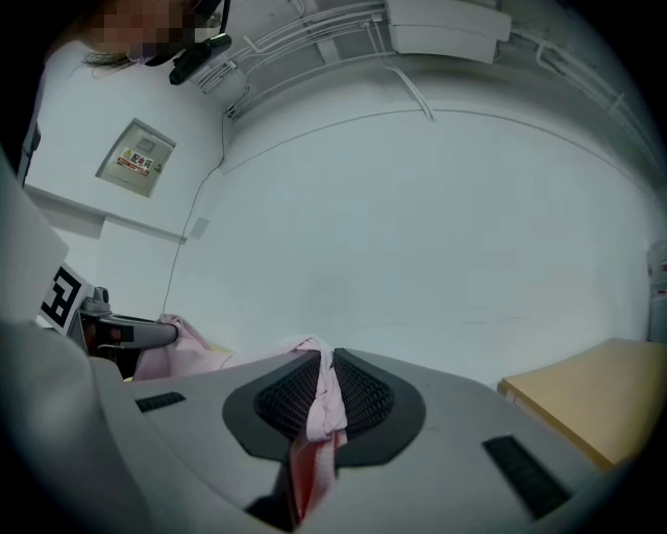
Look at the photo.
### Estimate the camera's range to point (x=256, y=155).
About 915 millimetres from the camera.

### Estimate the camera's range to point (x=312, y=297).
About 638 millimetres from the camera.

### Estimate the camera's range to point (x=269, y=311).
About 698 millimetres from the camera.

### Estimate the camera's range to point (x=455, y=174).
About 486 millimetres from the camera.

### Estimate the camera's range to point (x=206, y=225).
About 988 millimetres from the camera.

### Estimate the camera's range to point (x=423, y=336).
About 469 millimetres from the camera.

